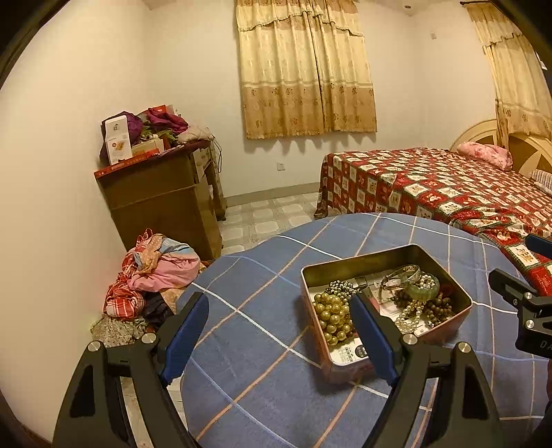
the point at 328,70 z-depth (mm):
1693
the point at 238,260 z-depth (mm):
386
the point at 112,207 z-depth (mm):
973
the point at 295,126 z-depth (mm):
1994
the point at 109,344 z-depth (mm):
617
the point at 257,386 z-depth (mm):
180
